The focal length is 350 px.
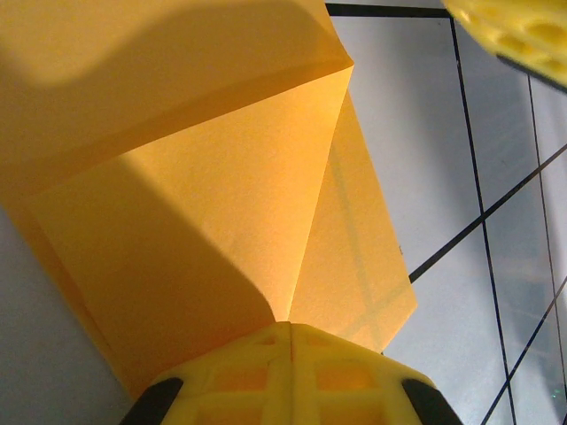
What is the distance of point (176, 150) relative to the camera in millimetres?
75

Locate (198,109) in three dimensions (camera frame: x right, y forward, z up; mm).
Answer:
(-19, 81, 24)

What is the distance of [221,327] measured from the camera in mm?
83

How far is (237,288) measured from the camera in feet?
0.28

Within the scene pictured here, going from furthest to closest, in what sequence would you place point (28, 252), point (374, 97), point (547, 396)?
point (547, 396)
point (374, 97)
point (28, 252)

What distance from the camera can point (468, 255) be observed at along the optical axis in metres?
0.17

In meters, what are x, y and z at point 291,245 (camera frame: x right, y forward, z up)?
(0.003, 0.097, -0.009)

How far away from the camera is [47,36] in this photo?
63 mm

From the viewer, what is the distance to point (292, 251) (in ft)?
0.32

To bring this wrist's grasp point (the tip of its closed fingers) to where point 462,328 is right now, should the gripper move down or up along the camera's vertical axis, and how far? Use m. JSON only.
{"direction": "down", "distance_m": 0.020}

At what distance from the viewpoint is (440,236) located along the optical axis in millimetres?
153

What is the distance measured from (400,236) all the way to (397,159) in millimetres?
29

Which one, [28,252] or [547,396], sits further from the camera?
[547,396]

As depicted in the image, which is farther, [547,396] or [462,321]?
[547,396]

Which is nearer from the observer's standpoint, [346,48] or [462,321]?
[346,48]

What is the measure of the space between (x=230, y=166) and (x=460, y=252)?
0.13m

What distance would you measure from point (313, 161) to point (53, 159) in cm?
6.4

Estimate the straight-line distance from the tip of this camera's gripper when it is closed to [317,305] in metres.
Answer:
0.02

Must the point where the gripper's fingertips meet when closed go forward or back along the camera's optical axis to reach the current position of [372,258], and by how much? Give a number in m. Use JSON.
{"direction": "forward", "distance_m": 0.029}

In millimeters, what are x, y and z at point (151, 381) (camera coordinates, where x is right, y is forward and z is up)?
(-28, 73, -35)

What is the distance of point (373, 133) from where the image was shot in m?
0.12

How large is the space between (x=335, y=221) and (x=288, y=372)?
0.05m

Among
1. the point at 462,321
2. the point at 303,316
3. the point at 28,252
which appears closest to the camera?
the point at 28,252

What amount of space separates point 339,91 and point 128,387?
9.7 cm

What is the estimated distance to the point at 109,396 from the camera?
70 mm

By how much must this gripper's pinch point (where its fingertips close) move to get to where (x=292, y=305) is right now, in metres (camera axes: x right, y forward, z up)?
(0.002, 0.005, 0.009)

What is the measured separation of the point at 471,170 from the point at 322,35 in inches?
4.33
